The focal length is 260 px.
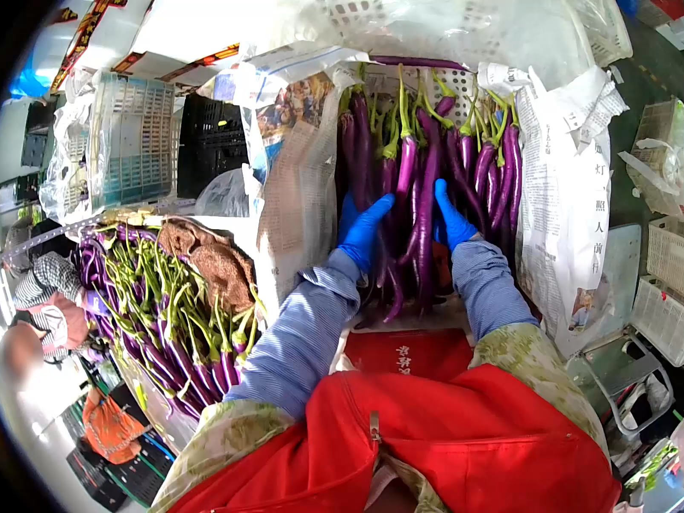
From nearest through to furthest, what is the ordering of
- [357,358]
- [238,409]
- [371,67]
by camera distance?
[238,409], [357,358], [371,67]

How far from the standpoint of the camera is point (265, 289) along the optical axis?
0.339 metres

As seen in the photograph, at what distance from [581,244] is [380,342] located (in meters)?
0.371

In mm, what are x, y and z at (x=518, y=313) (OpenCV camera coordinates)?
(251, 83, 309)

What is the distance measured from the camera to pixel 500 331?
0.921ft

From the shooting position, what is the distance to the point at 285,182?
319 mm

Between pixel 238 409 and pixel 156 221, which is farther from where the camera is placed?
pixel 156 221

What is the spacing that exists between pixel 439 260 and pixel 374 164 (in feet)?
0.851

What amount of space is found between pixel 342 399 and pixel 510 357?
193 mm

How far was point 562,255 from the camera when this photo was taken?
24.5 cm

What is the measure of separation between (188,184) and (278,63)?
0.832 metres

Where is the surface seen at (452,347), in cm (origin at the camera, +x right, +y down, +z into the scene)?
(19.5, 16.5, 42.3)

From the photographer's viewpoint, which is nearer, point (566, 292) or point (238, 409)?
point (238, 409)

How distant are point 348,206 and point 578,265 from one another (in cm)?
35.7

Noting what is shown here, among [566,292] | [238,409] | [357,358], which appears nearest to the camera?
[238,409]

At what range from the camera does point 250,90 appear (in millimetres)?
239

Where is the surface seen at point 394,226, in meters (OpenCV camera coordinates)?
(0.091, -0.053, 0.447)

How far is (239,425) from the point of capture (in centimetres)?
17.4

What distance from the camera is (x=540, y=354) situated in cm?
21.2

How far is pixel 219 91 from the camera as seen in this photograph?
0.727 feet

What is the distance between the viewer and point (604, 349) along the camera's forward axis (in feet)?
3.137

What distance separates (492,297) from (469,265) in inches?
2.66
